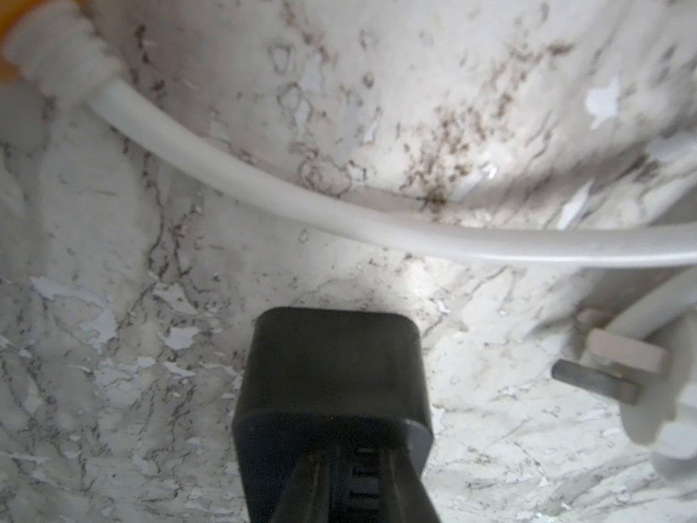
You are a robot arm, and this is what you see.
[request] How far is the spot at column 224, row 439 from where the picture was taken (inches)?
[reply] 5.8 in
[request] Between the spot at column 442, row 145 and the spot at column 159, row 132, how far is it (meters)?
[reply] 0.056 m
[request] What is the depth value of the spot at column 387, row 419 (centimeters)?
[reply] 8.6 cm
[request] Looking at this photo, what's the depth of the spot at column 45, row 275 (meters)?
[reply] 0.102 m
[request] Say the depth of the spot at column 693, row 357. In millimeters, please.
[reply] 83 mm
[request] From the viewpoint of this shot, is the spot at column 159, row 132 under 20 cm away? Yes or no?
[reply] yes
